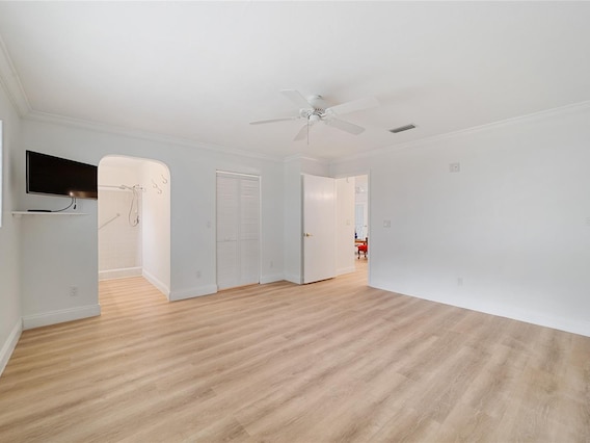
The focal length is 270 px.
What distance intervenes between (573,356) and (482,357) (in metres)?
0.88

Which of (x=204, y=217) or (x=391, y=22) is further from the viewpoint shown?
(x=204, y=217)

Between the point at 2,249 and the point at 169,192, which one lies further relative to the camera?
the point at 169,192

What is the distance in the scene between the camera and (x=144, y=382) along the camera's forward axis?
7.03 ft

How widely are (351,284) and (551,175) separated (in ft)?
11.0

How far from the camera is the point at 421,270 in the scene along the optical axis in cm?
447

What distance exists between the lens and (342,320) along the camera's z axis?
345cm

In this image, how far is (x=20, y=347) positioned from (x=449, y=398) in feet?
12.9

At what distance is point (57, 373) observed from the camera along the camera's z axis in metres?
2.24

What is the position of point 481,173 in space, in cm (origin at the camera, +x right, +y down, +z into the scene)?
(261, -68, 384)

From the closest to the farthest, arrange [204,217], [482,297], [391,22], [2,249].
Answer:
1. [391,22]
2. [2,249]
3. [482,297]
4. [204,217]

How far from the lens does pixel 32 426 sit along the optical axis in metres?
1.67

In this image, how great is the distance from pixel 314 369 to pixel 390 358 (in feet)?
2.45

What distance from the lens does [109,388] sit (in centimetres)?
206

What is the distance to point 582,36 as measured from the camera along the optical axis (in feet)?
6.32

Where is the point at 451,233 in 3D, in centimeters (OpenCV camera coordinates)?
(235, 18, 413)

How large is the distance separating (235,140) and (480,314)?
4.39 meters

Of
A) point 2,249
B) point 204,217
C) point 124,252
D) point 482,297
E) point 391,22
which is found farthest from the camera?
point 124,252

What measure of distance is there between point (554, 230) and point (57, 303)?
6126 millimetres

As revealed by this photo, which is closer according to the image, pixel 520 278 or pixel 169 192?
pixel 520 278

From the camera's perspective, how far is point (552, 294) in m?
3.32

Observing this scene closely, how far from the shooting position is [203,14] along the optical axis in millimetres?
1692

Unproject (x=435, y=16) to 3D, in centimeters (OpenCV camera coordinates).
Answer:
(88, -129, 171)
